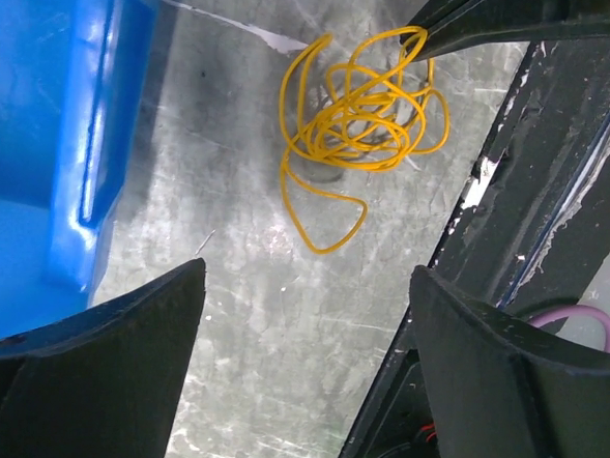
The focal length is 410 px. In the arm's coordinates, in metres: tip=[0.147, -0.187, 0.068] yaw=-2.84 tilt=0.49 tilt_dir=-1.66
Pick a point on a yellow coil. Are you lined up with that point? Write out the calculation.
Yellow coil: at (322, 140)
Where the gripper would land: (287, 207)
Error right in the picture ≈ 0.017 m
Error up in the picture ≈ 0.034 m
Picture right, in the arm's axes = (cos(yaw), sin(yaw)) = (cos(-2.84), sin(-2.84)) = (-0.955, -0.297)
Picture up, in the arm's axes = (-sin(yaw), cos(yaw)) = (0.297, -0.955)
Move = error right · picture right + error up · picture up = 0.017 · (-0.955, -0.297) + 0.034 · (0.297, -0.955) = (-0.006, -0.038) m
New position = tip + move = (0.147, -0.187) + (-0.006, -0.038) = (0.141, -0.225) m
Length of the move = √((-0.006)² + (-0.038)²) = 0.038 m
Lined up (within 0.02 m)? 0.038 ≥ 0.02, so no
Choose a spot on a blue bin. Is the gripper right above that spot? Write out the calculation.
Blue bin: at (77, 93)
Where the gripper would land: (287, 207)
Error right in the picture ≈ -0.066 m
Error up in the picture ≈ 0.064 m
Picture right, in the arm's axes = (cos(yaw), sin(yaw)) = (cos(-2.84), sin(-2.84)) = (-0.955, -0.297)
Picture up, in the arm's axes = (-sin(yaw), cos(yaw)) = (0.297, -0.955)
Move = error right · picture right + error up · picture up = -0.066 · (-0.955, -0.297) + 0.064 · (0.297, -0.955) = (0.082, -0.042) m
New position = tip + move = (0.147, -0.187) + (0.082, -0.042) = (0.229, -0.229) m
Length of the move = √(0.082² + (-0.042)²) = 0.092 m
Lined up (within 0.02 m)? 0.092 ≥ 0.02, so no
